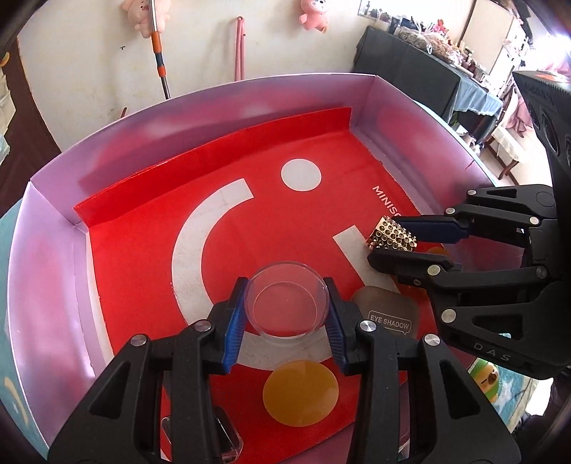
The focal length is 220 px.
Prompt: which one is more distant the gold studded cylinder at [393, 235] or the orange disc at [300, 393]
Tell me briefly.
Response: Farther: the gold studded cylinder

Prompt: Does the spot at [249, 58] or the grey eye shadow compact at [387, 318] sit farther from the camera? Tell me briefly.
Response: Looks like the spot at [249, 58].

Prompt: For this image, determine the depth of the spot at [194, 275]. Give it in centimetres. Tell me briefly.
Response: Roughly 12.5 cm.

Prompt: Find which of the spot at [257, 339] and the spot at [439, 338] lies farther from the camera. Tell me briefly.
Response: The spot at [257, 339] is the more distant one.

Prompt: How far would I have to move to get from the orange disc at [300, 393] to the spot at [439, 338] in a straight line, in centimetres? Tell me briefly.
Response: It's about 6.7 cm.

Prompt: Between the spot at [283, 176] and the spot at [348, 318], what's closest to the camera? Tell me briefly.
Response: The spot at [348, 318], by the look of it.

